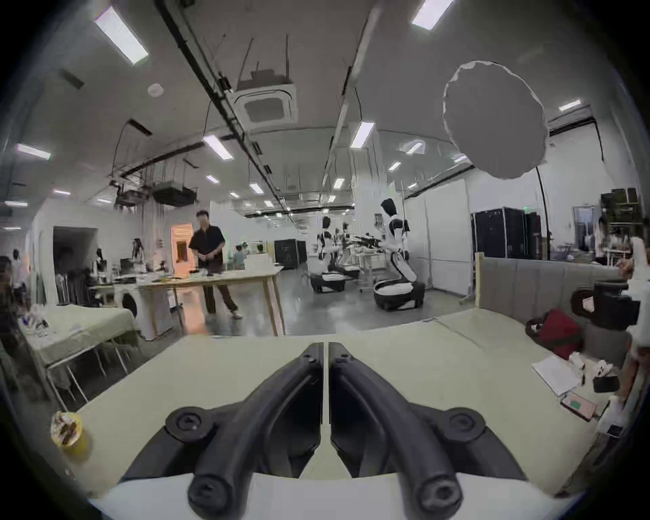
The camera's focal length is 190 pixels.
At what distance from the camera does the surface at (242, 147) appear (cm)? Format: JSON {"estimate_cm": 404}
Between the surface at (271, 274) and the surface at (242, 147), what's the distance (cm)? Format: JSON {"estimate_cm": 408}
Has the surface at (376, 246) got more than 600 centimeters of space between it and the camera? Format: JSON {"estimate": false}
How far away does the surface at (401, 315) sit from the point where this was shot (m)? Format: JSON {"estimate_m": 2.38}
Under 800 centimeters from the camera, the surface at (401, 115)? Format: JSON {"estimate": true}
